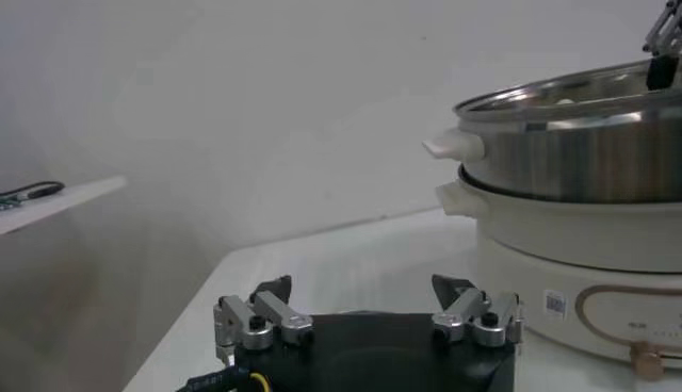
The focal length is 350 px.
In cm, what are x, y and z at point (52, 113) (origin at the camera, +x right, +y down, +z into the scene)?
(-53.1, -16.2, 64.1)

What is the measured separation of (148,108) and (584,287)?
70.0 cm

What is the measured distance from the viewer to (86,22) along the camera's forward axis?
0.599 meters

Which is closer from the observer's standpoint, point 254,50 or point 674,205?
point 674,205

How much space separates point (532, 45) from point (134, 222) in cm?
83.2

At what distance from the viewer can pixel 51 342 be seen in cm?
78.9

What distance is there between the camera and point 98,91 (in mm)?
632

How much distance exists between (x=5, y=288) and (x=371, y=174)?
2.668ft

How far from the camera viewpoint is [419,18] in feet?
2.003

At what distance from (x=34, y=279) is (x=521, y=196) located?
3.076 ft

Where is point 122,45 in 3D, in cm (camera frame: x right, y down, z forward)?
(-38.4, -27.4, 61.1)

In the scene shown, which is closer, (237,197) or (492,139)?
(492,139)

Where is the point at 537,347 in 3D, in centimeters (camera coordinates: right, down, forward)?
(17.5, 13.0, 31.1)

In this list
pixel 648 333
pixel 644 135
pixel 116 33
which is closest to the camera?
pixel 644 135

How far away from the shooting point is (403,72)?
63.6 centimetres

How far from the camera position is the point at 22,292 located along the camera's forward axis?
0.750 m

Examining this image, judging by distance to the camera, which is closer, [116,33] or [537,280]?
[537,280]

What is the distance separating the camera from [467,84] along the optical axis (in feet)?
2.118

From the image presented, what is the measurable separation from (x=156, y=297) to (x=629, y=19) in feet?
3.468

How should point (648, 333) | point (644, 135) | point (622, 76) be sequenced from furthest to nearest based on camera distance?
point (622, 76) → point (648, 333) → point (644, 135)

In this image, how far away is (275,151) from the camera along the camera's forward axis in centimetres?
67.3

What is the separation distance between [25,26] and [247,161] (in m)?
0.431

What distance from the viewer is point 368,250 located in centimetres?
58.7
